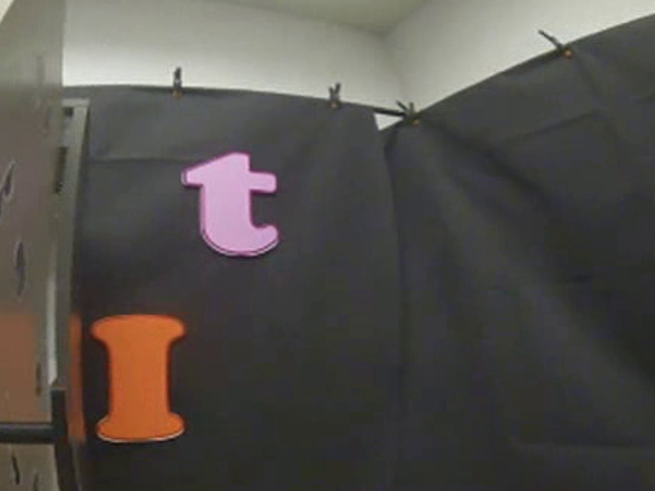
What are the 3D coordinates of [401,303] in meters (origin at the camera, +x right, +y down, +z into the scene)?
(0.162, 0.136, 1.060)

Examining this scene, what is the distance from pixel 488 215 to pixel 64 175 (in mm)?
784

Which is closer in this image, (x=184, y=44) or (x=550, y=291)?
(x=550, y=291)

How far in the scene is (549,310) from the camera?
0.839m

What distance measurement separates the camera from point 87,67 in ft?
4.603

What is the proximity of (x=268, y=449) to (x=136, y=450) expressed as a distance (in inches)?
9.97

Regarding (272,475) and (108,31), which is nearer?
(272,475)

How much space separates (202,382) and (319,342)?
244 millimetres

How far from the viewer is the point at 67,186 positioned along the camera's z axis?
47.1 centimetres

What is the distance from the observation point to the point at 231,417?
853 millimetres

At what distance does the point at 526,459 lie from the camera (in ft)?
2.590

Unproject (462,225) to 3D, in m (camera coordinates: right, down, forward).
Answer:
(0.277, -0.055, 1.001)

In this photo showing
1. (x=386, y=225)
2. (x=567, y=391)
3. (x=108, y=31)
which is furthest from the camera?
(x=108, y=31)

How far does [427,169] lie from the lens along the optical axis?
1093 millimetres

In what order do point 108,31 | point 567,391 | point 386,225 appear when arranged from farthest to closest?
1. point 108,31
2. point 386,225
3. point 567,391

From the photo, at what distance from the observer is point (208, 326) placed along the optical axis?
34.47 inches

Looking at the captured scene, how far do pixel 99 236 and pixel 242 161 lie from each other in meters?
0.329

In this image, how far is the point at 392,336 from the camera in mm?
1017

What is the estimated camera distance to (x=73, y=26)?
1.429 meters

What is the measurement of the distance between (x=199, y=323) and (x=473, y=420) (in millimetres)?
575

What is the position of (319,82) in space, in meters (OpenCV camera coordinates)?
(0.001, -0.711, 1.811)

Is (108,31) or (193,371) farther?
(108,31)

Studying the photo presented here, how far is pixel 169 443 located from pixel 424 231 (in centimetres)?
71.8
